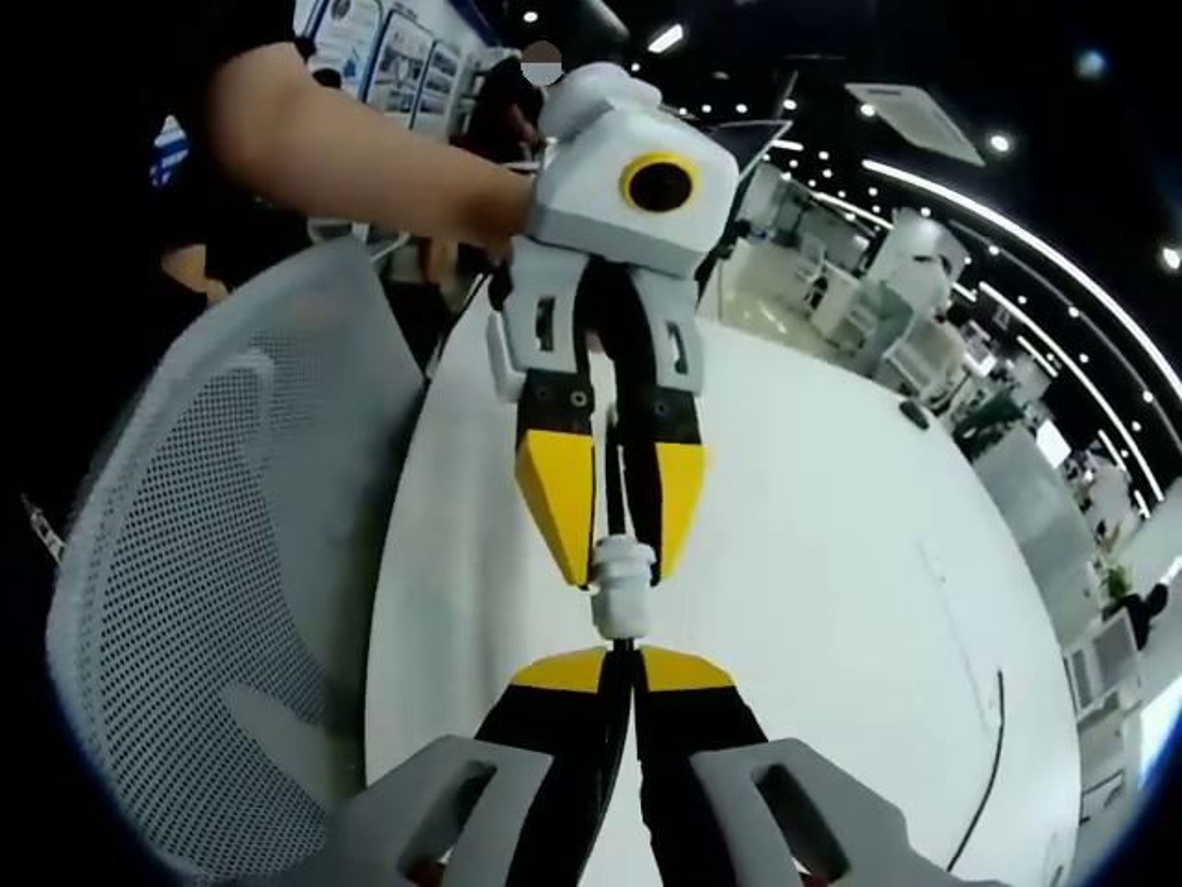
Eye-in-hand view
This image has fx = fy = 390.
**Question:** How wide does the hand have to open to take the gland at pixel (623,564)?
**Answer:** about 0.017 m

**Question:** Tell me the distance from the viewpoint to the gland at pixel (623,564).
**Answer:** about 0.114 m

